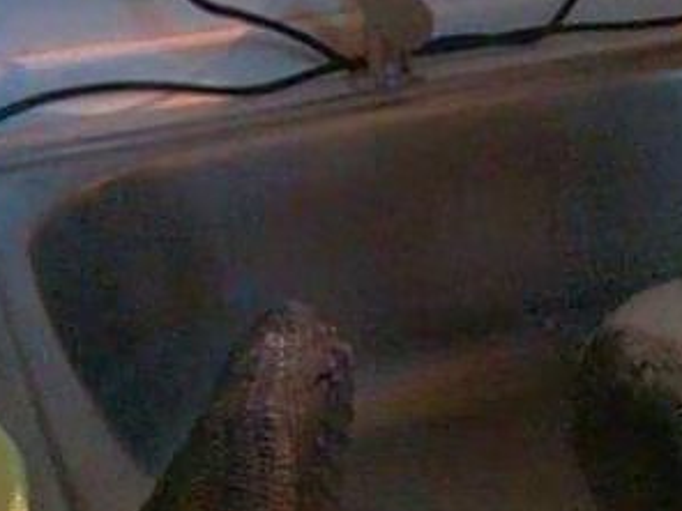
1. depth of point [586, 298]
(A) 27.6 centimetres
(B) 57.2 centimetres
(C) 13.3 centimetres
(B)
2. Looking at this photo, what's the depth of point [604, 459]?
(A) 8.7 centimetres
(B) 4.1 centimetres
(A)
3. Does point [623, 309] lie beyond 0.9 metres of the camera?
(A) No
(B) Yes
(A)
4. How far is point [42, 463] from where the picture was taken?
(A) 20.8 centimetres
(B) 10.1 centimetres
(A)
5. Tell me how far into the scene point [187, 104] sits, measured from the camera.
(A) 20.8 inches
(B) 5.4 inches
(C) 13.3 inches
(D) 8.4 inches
(A)
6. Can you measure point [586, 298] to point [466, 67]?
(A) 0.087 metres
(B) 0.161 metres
(B)
